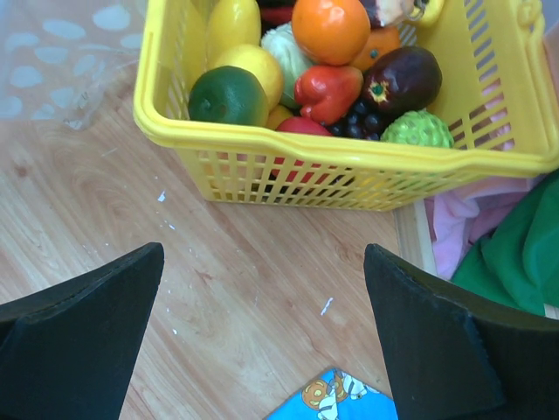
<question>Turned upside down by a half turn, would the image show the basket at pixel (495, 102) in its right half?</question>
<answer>no</answer>
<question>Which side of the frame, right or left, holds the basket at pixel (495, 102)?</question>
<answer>right</answer>
